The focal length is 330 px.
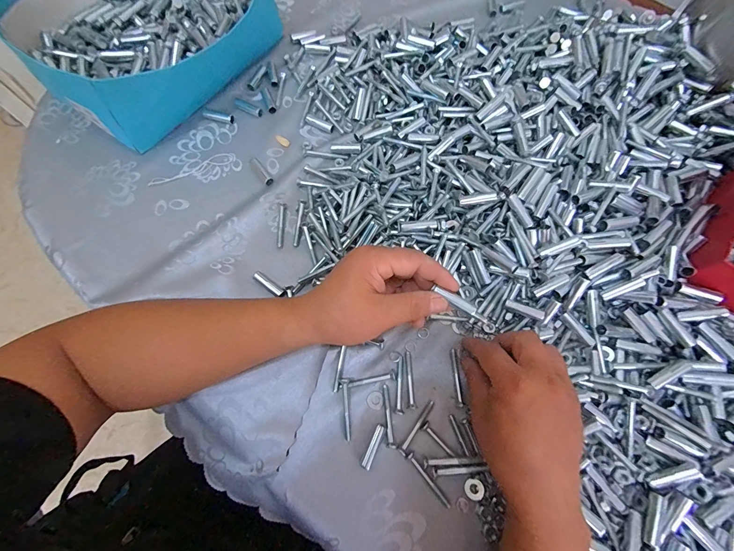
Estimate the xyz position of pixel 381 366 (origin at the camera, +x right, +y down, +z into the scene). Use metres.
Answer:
(0.015, 0.093, 0.336)

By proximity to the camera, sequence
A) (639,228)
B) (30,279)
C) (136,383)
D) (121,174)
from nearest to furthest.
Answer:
1. (136,383)
2. (639,228)
3. (121,174)
4. (30,279)

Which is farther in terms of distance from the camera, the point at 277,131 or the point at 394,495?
the point at 277,131

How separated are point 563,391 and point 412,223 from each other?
20.8 centimetres

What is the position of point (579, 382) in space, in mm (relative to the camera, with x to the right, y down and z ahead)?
(206, 104, 317)

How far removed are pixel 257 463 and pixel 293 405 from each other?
58mm

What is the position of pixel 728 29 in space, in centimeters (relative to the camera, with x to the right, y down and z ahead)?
(42.9, -29.2, 38.8)

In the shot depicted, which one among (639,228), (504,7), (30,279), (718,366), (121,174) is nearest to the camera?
(718,366)

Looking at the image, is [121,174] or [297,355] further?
[121,174]

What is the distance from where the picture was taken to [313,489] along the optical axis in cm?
30.1

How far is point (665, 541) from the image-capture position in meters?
0.27

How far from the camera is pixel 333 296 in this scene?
0.857 ft

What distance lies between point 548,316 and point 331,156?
31.3 cm

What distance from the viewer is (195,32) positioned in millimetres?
418

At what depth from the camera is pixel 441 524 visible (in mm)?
292

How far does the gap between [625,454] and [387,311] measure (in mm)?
262

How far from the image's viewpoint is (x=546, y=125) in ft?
1.36

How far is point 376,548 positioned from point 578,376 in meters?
0.24

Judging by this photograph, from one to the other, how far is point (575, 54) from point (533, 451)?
0.48 m

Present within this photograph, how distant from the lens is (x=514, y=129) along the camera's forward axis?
40.1 cm

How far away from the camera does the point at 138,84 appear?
0.36 meters

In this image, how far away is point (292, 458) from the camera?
0.30 m

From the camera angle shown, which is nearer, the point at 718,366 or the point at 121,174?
the point at 718,366
